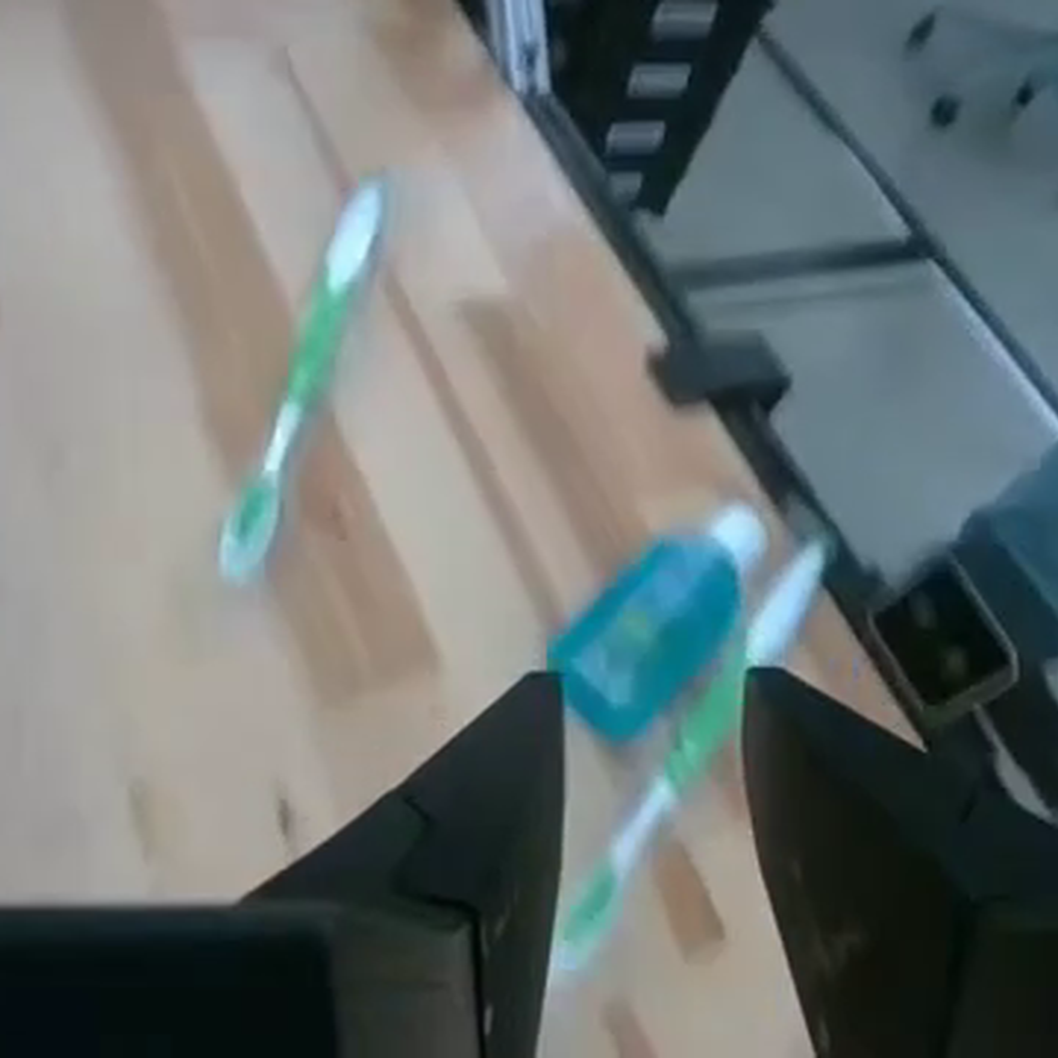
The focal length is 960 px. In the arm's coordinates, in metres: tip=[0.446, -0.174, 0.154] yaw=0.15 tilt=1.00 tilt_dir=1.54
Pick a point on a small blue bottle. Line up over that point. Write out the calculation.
Small blue bottle: at (639, 645)
Where the gripper would land: (443, 985)
Error right in the picture ~ 0.047 m
Error up in the picture ~ 0.092 m
Picture right, in the arm's axes = (cos(yaw), sin(yaw)) = (cos(0.15), sin(0.15)) = (0.989, 0.149)
Picture up, in the arm's axes = (-sin(yaw), cos(yaw)) = (-0.149, 0.989)
Move = error right * picture right + error up * picture up = 0.047 * (0.989, 0.149) + 0.092 * (-0.149, 0.989) = (0.033, 0.098) m
New position = tip + move = (0.446, -0.174) + (0.033, 0.098) = (0.479, -0.076) m
Length of the move = sqrt(0.033**2 + 0.098**2) = 0.103 m
Lined up already (within 0.02 m)? 0.103 >= 0.02, so no
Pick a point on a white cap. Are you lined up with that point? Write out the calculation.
White cap: at (736, 530)
Where the gripper would land: (443, 985)
Error right in the picture ~ 0.084 m
Error up in the picture ~ 0.142 m
Picture right, in the arm's axes = (cos(yaw), sin(yaw)) = (cos(0.15), sin(0.15)) = (0.989, 0.149)
Picture up, in the arm's axes = (-sin(yaw), cos(yaw)) = (-0.149, 0.989)
Move = error right * picture right + error up * picture up = 0.084 * (0.989, 0.149) + 0.142 * (-0.149, 0.989) = (0.062, 0.153) m
New position = tip + move = (0.446, -0.174) + (0.062, 0.153) = (0.508, -0.021) m
Length of the move = sqrt(0.062**2 + 0.153**2) = 0.165 m
Lined up (within 0.02 m)? 0.165 >= 0.02, so no
